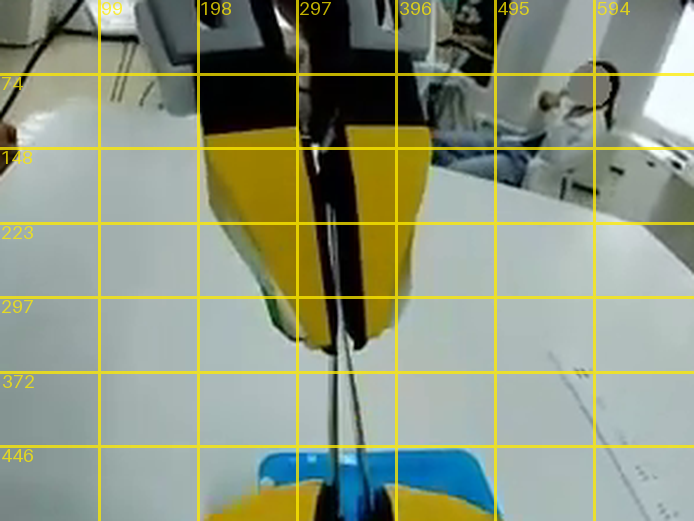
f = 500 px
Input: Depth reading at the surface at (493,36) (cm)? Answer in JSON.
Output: {"value_cm": 224}
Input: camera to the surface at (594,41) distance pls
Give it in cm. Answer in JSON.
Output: {"value_cm": 350}
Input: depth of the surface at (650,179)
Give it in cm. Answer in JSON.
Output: {"value_cm": 271}
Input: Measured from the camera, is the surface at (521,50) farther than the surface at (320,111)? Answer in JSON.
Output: {"value": true}
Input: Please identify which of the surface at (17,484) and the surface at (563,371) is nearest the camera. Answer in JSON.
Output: {"value": "surface at (17,484)"}
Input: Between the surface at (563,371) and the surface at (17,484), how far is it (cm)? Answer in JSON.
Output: {"value_cm": 46}
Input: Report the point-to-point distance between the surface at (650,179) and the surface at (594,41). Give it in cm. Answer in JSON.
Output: {"value_cm": 156}
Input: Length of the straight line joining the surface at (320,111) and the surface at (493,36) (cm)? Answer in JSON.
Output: {"value_cm": 250}
